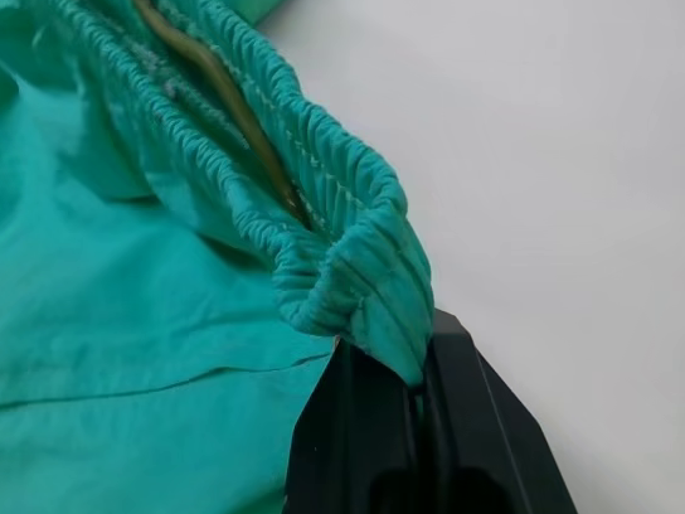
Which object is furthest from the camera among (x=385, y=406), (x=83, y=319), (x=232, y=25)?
(x=83, y=319)

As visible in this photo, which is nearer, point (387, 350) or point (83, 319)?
point (387, 350)

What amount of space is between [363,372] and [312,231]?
1.25 inches

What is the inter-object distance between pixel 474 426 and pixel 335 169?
1.65 inches

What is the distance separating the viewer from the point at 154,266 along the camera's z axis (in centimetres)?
13.3

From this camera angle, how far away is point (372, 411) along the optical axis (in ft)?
0.20

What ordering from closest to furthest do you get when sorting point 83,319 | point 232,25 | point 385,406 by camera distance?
point 385,406 → point 232,25 → point 83,319

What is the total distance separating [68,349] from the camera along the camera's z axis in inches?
4.98

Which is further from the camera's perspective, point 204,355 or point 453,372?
point 204,355

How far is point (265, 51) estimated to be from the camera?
90 millimetres

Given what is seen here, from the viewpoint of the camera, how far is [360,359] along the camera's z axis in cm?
6.6

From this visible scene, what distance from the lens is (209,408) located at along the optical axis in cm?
11.3

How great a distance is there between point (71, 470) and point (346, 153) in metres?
0.10

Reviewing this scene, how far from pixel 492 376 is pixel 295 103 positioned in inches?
2.07

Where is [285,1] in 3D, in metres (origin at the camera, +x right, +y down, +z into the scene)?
(-0.028, -0.126, 0.247)

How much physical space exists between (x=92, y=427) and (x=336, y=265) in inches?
3.54

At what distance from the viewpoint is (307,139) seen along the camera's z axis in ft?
0.27

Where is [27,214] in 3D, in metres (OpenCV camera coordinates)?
(-0.097, -0.013, 0.153)

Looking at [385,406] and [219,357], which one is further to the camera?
[219,357]

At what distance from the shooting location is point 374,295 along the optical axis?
2.56 inches

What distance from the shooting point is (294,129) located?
0.08 metres

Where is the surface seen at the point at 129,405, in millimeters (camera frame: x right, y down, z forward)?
(-51, 36, 118)
